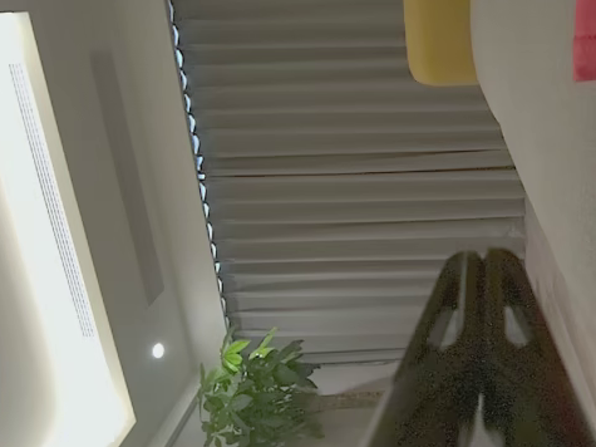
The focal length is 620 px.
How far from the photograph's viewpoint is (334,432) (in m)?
3.689

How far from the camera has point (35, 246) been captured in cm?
327.7

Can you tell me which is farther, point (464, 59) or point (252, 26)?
point (252, 26)

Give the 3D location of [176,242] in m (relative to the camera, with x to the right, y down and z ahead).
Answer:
(-0.715, 0.120, 4.183)

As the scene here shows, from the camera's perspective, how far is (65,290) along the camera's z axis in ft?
11.328

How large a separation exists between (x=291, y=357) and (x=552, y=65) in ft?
9.903

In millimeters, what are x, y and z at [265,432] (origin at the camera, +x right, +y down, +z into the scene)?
(-159, 1108, 3461)

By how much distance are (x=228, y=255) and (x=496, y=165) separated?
1.784 metres

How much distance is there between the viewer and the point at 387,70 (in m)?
3.542

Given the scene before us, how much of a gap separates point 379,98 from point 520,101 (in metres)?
2.719

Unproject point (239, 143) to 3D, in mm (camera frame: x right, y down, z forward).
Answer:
(-327, -473, 3909)

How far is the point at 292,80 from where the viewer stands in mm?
3693

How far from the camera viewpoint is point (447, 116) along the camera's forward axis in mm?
3543

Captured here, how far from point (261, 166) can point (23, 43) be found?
1353 millimetres

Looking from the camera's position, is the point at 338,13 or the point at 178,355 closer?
the point at 338,13

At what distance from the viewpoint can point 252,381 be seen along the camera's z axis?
3.529 metres

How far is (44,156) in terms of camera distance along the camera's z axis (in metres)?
3.209

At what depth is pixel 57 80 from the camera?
3271 mm

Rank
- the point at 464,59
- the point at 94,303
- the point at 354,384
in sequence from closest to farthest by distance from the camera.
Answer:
the point at 464,59
the point at 94,303
the point at 354,384

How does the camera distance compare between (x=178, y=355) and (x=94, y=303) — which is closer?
(x=94, y=303)

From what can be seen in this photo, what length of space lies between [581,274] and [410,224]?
3223mm

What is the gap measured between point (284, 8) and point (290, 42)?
182 mm

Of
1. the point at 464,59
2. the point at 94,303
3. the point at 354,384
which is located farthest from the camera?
the point at 354,384
